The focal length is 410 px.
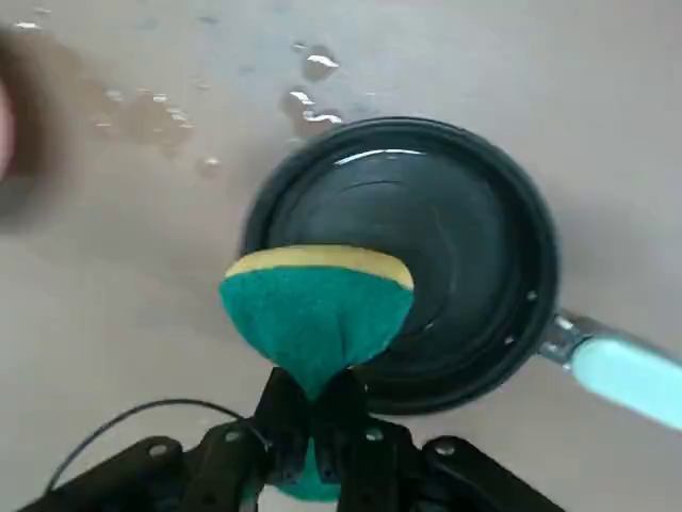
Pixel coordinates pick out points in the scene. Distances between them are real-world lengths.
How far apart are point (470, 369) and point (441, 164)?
11.5 cm

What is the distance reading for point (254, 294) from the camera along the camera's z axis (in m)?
0.142

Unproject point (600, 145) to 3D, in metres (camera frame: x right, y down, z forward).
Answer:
(0.126, -0.057, 0.201)

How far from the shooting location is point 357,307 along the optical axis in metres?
0.140

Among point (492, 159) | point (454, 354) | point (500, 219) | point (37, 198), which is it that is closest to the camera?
point (492, 159)

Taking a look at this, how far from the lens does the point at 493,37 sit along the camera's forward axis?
0.195m

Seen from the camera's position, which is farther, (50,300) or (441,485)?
(50,300)

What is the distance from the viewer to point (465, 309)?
234 mm

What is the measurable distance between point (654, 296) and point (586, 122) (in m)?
0.101

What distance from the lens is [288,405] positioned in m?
0.120

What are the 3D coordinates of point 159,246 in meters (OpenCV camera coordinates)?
(-0.116, -0.009, 0.259)

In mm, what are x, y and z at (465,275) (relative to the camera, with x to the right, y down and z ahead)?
(67, 9, 229)

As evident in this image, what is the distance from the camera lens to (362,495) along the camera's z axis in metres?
0.081

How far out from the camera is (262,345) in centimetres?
13.9

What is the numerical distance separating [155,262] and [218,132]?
95mm

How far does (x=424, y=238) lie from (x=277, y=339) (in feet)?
0.386

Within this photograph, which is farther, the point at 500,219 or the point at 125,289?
the point at 125,289

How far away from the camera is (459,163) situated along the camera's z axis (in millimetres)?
206

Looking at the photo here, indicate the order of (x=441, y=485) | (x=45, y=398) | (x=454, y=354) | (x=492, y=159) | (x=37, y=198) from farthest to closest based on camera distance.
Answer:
1. (x=45, y=398)
2. (x=37, y=198)
3. (x=454, y=354)
4. (x=492, y=159)
5. (x=441, y=485)

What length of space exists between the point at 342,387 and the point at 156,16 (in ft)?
0.702

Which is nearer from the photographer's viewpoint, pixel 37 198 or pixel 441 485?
pixel 441 485

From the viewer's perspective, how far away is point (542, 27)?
190mm

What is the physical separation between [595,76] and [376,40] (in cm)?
10.5
